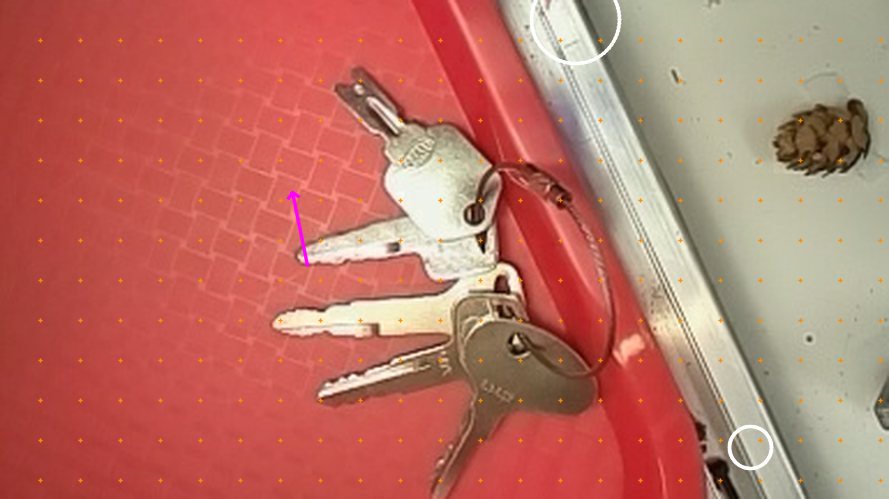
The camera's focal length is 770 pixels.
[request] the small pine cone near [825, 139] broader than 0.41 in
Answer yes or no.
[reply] Yes
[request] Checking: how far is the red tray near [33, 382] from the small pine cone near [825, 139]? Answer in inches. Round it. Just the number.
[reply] 9
